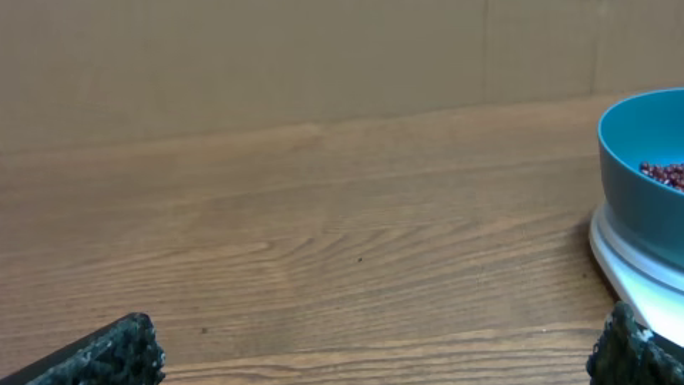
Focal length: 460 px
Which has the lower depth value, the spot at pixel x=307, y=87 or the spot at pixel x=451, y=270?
the spot at pixel x=451, y=270
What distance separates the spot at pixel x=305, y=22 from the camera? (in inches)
about 22 inches
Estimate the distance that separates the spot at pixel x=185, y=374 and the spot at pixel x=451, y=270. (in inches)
about 8 inches
